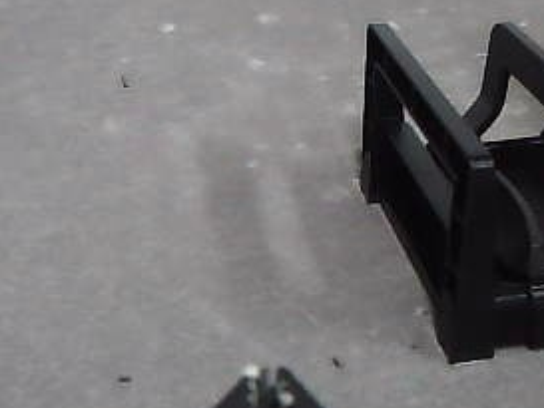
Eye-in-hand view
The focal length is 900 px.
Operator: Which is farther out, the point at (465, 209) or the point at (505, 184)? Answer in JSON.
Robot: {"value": "point at (505, 184)"}
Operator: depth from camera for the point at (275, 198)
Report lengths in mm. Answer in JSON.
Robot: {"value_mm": 402}
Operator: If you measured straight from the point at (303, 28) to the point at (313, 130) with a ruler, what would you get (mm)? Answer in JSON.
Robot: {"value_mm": 140}
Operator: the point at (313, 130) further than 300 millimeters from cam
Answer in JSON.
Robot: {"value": true}
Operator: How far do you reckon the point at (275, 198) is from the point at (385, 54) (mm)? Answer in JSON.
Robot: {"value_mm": 84}
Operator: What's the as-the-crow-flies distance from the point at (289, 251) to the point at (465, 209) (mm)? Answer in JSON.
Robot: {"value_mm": 102}
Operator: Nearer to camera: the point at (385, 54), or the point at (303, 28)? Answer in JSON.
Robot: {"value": "point at (385, 54)"}
